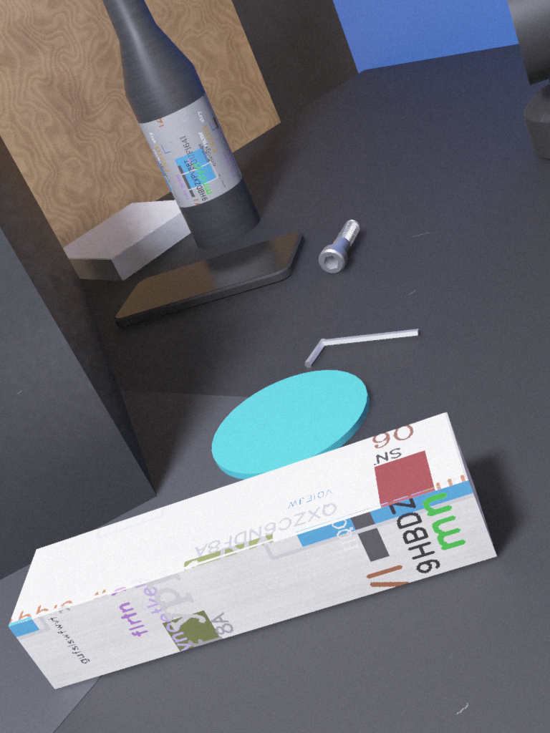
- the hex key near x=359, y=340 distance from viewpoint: 50.5cm.
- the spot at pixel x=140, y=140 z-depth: 120.7cm.
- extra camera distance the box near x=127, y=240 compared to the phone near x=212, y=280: 12.7cm.
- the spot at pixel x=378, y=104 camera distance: 94.3cm.
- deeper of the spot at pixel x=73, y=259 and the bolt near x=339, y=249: The spot at pixel x=73, y=259.
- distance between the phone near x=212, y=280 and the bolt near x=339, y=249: 11.3cm.
